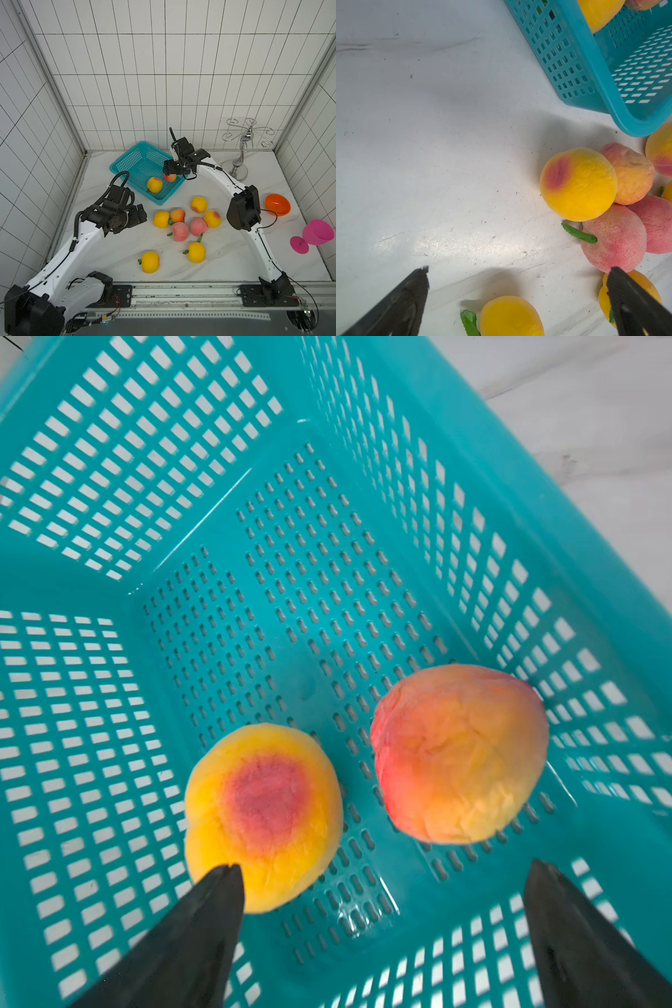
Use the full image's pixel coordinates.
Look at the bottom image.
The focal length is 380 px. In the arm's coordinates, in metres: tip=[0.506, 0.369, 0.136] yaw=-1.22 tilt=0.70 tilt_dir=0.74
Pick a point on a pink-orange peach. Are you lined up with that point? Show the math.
Pink-orange peach: at (458, 752)
Going straight down, the gripper lands at: (423, 841)
Error right in the image: about 0.015 m
Error up in the image: about 0.031 m
Image right, in the arm's axes = (cos(yaw), sin(yaw)) = (cos(-1.22), sin(-1.22)) = (0.344, -0.939)
Image up, in the arm's axes = (-sin(yaw), cos(yaw)) = (0.939, 0.344)
Move = error right * image right + error up * image up = 0.015 * (0.344, -0.939) + 0.031 * (0.939, 0.344) = (0.034, -0.003) m
Goal = tip + move = (0.506, 0.369) + (0.034, -0.003) = (0.540, 0.366) m
Distance to move = sqrt(0.034^2 + (-0.003)^2) = 0.034 m
Lined up (within 0.02 m)? 0.034 >= 0.02, so no
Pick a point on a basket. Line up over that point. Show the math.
Basket: at (33, 696)
Going straight down, the gripper lands at: (423, 841)
Error right in the image: about -0.220 m
Error up in the image: about 0.055 m
Image right, in the arm's axes = (cos(yaw), sin(yaw)) = (cos(-1.22), sin(-1.22)) = (0.344, -0.939)
Image up, in the arm's axes = (-sin(yaw), cos(yaw)) = (0.939, 0.344)
Move = error right * image right + error up * image up = -0.220 * (0.344, -0.939) + 0.055 * (0.939, 0.344) = (-0.024, 0.225) m
Goal = tip + move = (0.506, 0.369) + (-0.024, 0.225) = (0.482, 0.594) m
Distance to move = sqrt((-0.024)^2 + 0.225^2) = 0.226 m
Lined up before moving (within 0.02 m)? 0.226 >= 0.02, so no
